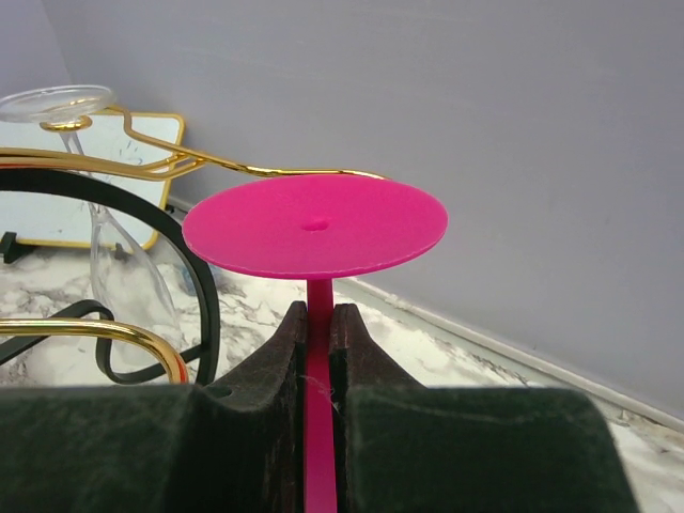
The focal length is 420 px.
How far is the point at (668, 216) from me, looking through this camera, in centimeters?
Around 32.5 centimeters.
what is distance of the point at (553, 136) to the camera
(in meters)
Its depth is about 0.343 meters.
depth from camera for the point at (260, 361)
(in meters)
About 0.092 meters.
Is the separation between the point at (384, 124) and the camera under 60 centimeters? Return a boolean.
True
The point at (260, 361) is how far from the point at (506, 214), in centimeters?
Straight line: 35.8 centimeters.
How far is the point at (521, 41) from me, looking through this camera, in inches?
12.7 inches, roughly.
